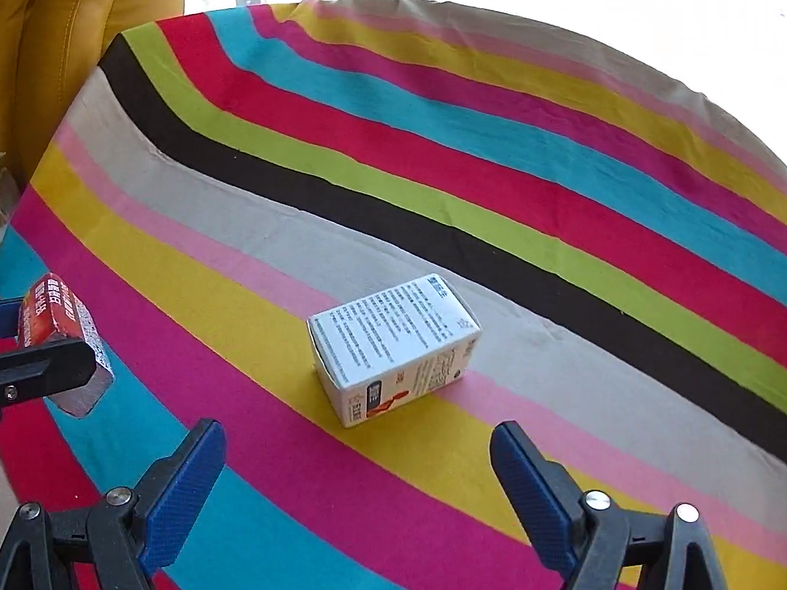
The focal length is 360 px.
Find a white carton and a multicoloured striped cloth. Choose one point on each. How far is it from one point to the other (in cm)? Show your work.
White carton: pixel (387, 349), depth ~ 14.5 cm
Multicoloured striped cloth: pixel (246, 171), depth ~ 30.6 cm
Gap in the image plane ~ 18.9 cm
Depth gap = 30.6 - 14.5 = 16.1 cm
Distance = sqrt(gap in the image plane**2 + depth gap**2) = sqrt(18.9**2 + 16.1**2) = 24.8 cm
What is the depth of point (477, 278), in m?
0.227
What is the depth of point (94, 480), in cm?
14.5
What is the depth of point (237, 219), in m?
0.268
